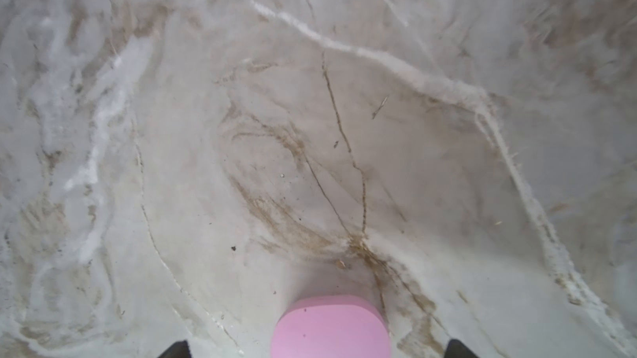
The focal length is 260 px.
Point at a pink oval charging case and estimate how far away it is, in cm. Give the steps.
Pixel: (329, 341)
Opposite edges: (270, 350), (389, 341)
Apparent size = sqrt((389 - 270)**2 + (350 - 341)**2) = 119 px
True size ~ 5.8 cm
Distance = focal length * true size / apparent size = 260 * 5.8 / 119 = 12.7 cm
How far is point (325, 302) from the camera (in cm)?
13.5
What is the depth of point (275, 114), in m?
0.159
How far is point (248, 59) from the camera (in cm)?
16.2
